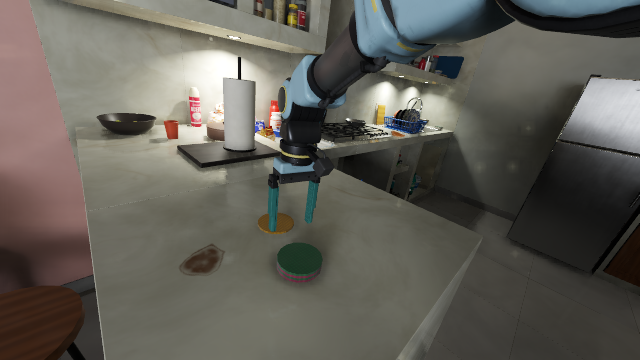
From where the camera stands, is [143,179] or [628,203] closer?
[143,179]

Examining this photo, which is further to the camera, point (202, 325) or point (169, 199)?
point (169, 199)

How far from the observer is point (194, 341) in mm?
314

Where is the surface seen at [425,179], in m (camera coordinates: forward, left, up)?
(3.472, -1.566, 0.007)

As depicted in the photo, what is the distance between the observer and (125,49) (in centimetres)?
112.8

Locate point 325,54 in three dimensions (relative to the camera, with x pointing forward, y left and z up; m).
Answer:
(0.275, -0.006, 0.148)

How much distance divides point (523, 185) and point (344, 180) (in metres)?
2.98

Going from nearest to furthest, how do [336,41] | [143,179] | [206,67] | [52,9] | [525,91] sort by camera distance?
[336,41] < [143,179] < [52,9] < [206,67] < [525,91]

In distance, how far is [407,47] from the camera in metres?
0.19

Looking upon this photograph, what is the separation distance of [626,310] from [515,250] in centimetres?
72.8

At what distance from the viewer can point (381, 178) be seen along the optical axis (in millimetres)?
2368

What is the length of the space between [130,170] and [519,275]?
107.82 inches

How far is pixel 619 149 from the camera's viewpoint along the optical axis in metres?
1.82

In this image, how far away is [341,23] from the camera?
1.96m

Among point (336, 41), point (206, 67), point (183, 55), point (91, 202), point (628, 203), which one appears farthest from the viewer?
point (628, 203)

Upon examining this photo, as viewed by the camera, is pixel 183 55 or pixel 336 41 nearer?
pixel 336 41

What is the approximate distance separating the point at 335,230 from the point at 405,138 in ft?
6.21

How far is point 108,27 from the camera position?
1.06 meters

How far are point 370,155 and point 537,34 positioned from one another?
2.19 metres

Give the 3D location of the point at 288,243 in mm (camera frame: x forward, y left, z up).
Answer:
(524, 71, -142)

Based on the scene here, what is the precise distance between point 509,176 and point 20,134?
404.5 cm

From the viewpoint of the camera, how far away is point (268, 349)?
316 mm

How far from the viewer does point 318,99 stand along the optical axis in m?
0.32
